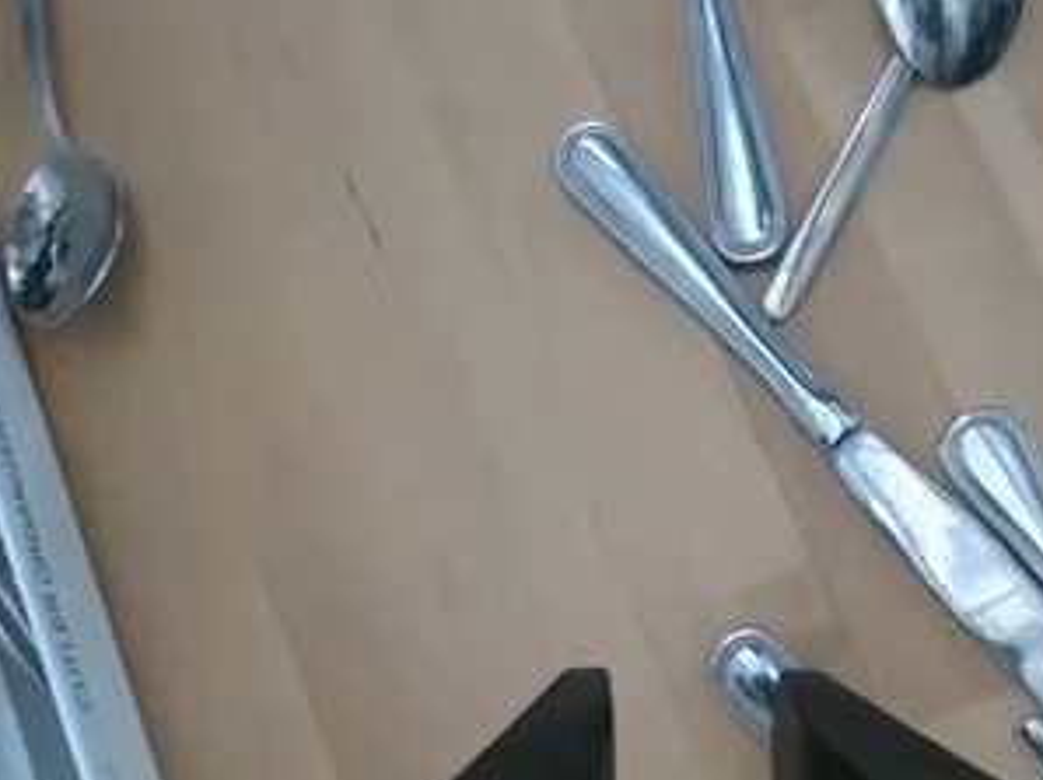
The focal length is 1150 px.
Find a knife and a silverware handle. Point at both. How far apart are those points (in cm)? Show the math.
Knife: pixel (974, 575), depth ≈ 28.1 cm
Silverware handle: pixel (614, 190), depth ≈ 30.8 cm
Offset across the image ≈ 13.5 cm
Depth offset = 30.8 − 28.1 = 2.7 cm
Straight-line distance = √(offset across the image² + depth offset²) = √(13.5² + 2.7²) = 13.8 cm
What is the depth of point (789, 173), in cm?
30.1
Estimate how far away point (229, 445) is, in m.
0.326
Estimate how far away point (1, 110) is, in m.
0.351
